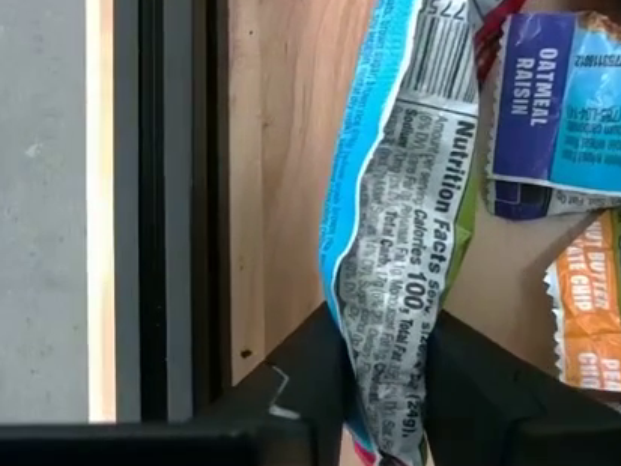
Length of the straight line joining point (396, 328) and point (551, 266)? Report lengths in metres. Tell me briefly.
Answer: Just about 0.04 meters.
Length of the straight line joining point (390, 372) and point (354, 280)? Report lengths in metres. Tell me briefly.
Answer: Just about 0.02 meters.
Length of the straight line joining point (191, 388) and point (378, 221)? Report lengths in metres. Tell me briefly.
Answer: Just about 0.06 meters.
